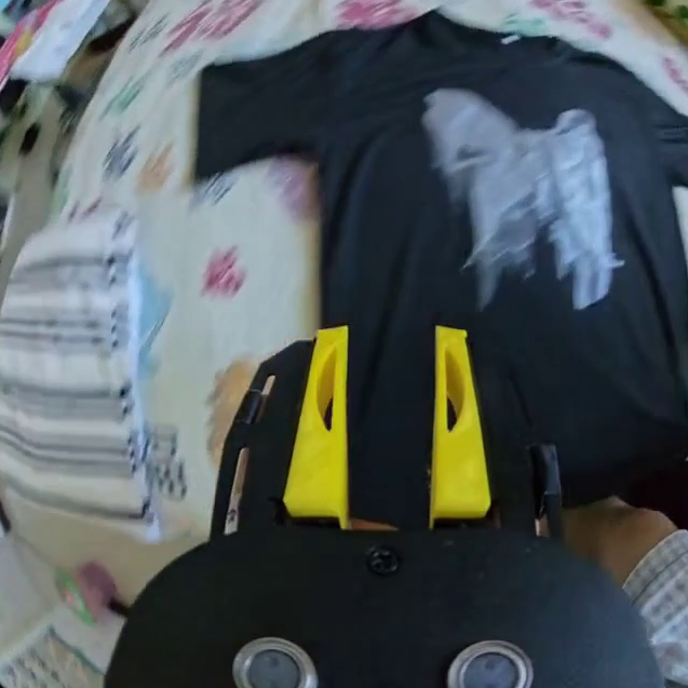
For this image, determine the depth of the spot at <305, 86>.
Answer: ~10.0 inches
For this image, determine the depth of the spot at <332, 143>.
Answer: ~10.0 inches
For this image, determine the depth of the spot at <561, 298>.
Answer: ~9.1 inches
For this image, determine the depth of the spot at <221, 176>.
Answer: ~10.6 inches
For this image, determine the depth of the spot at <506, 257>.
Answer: ~9.4 inches
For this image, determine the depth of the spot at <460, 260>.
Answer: ~9.6 inches
